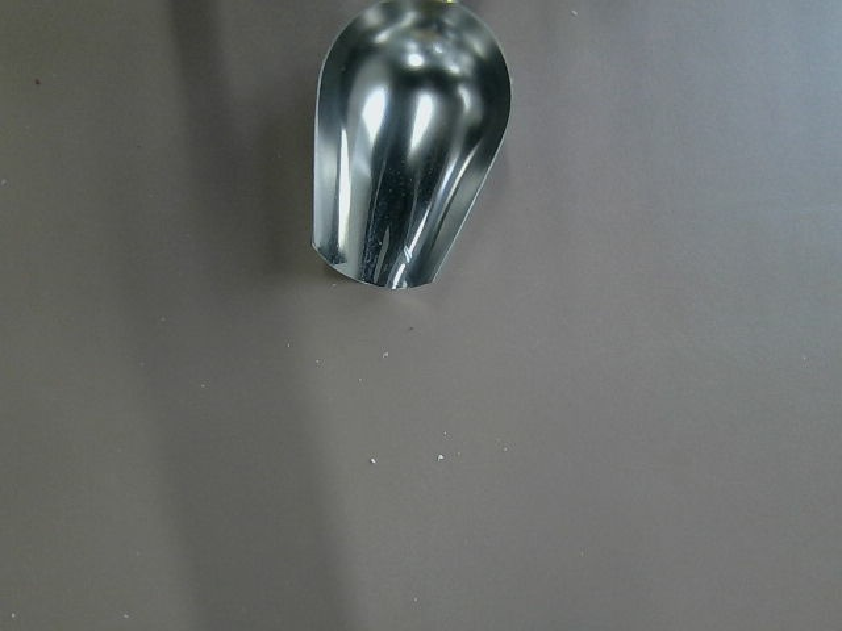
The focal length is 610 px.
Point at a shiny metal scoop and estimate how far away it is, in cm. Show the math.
Position in the image: (411, 146)
Edge pixels: (315, 141), (500, 146)
Size in pixels = √((500 − 315)² + (146 − 141)²) = 185 px
Real size ≈ 9.5 cm
Depth = focal length × real size ÷ size in pixels = 610 × 9.5 ÷ 185 = 31.3 cm
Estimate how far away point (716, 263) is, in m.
0.350
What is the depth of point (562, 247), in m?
0.346
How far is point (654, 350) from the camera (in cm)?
35.2
